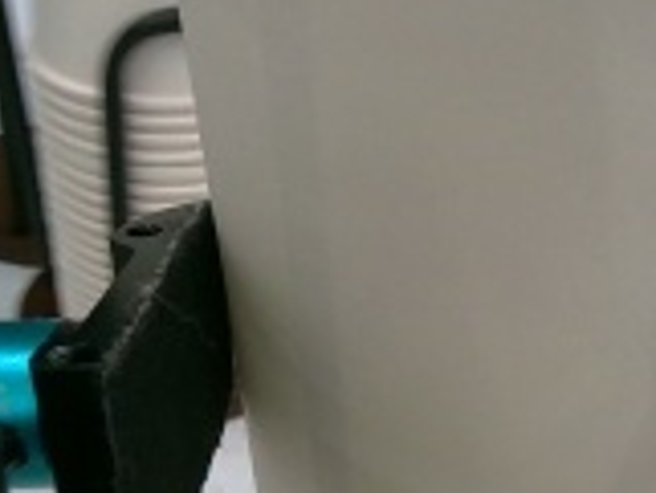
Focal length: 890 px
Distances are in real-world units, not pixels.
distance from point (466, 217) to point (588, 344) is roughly 2 cm
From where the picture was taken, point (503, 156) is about 7 cm away.
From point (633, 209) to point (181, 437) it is 5 cm.
